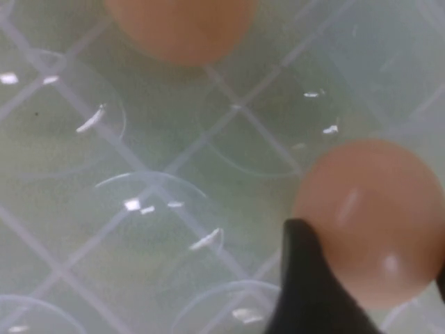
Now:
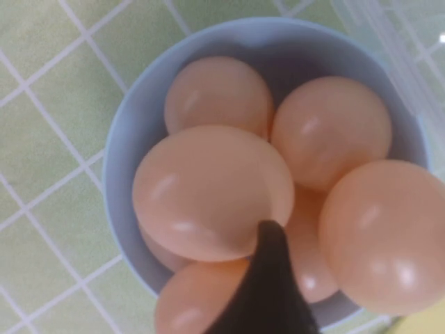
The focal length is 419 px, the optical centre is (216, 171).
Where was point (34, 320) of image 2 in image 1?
out of view
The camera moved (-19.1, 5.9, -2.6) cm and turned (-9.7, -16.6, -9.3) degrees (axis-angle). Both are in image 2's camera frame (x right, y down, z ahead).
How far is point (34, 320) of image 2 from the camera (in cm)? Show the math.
Match in image 1: out of view, so can't triangulate
Depth ≈ 23.8 cm
